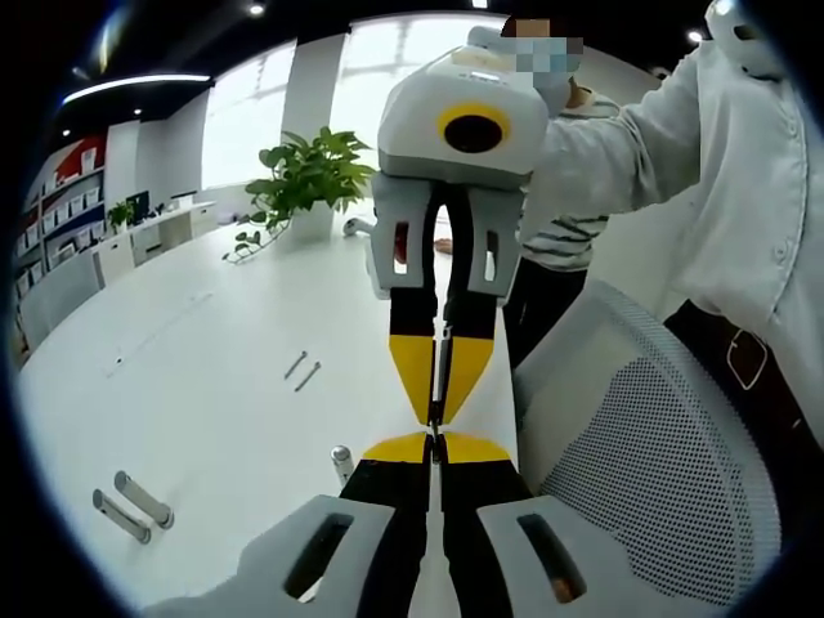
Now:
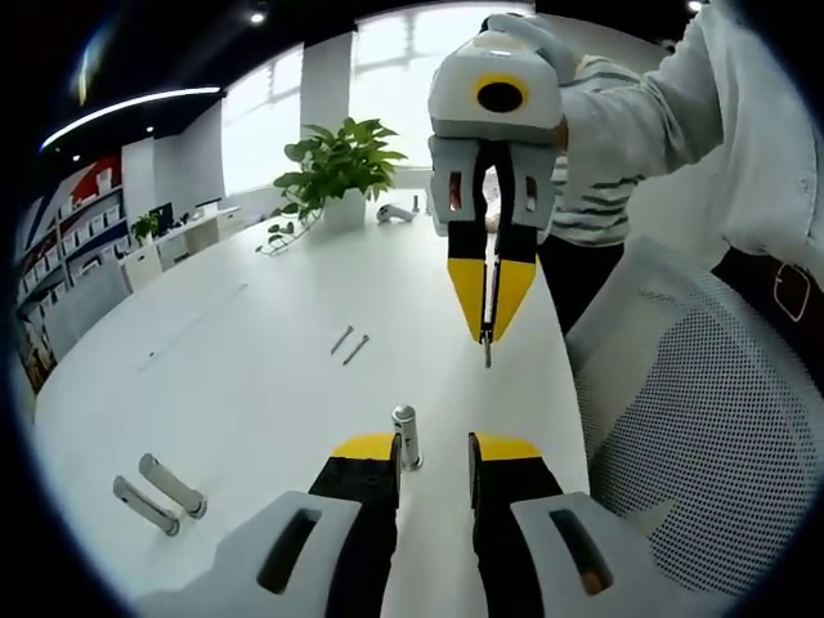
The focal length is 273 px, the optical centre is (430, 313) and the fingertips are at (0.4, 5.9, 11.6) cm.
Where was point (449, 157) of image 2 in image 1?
[396, 201]
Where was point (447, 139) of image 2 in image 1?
[395, 178]
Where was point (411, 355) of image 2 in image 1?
[359, 388]
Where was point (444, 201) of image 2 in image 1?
[387, 259]
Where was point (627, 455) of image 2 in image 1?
[565, 493]
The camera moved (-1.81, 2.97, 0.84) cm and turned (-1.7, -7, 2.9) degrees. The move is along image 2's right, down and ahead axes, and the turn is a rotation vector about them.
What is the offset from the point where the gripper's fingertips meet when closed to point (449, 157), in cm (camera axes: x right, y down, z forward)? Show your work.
Match in image 1: (396, 201)
Lens distortion: too large to triangulate
Estimated depth ≈ 15.0 cm
Right of the camera ≈ 1.2 cm
Down from the camera ≈ -9.7 cm
Offset = (right, down, depth) − fingertips = (1.2, -9.7, 15.0) − (0.4, 5.9, 11.6) = (0.8, -15.6, 3.4) cm
Between the fingers? no
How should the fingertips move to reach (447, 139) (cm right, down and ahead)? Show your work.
Match in image 1: (395, 178)
Lens distortion: too large to triangulate
Estimated depth ≈ 14.8 cm
Right of the camera ≈ 1.0 cm
Down from the camera ≈ -11.1 cm
Offset = (right, down, depth) − fingertips = (1.0, -11.1, 14.8) − (0.4, 5.9, 11.6) = (0.6, -17.0, 3.2) cm
Between the fingers? no
